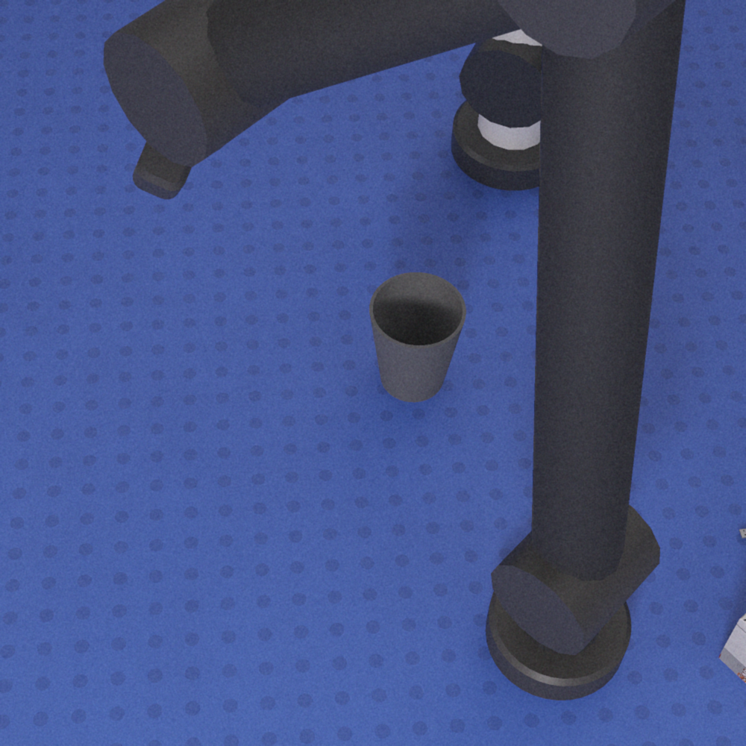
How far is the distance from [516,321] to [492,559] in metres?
0.24

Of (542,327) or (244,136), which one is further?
(244,136)

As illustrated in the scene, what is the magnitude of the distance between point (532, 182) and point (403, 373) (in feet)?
0.94

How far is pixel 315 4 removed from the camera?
66.5cm

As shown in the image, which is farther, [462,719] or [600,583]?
[462,719]

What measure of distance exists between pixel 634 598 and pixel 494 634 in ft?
0.42

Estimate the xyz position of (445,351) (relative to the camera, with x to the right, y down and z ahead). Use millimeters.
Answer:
(59, -17, 1125)

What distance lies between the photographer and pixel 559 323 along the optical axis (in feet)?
2.45

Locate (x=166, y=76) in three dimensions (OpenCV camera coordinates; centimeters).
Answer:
(-10.7, -15.4, 71.4)

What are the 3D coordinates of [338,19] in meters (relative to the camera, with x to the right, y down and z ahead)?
(-0.017, -0.169, 0.658)

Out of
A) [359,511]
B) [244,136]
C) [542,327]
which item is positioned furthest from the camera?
[244,136]

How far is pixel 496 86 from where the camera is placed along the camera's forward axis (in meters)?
1.24

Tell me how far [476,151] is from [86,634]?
58.2 cm

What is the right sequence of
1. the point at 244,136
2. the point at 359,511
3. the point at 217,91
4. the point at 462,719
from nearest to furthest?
the point at 217,91, the point at 462,719, the point at 359,511, the point at 244,136

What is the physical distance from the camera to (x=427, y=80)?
142.1cm

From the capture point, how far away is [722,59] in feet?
4.76

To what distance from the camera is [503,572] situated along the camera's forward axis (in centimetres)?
95.2

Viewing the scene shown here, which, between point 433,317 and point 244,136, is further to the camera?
point 244,136

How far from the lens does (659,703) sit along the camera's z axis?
1.03 metres

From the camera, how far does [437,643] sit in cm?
105.7

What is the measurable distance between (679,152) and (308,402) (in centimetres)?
47.4

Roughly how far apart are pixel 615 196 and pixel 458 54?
82.0 cm

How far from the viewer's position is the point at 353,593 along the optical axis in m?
1.08
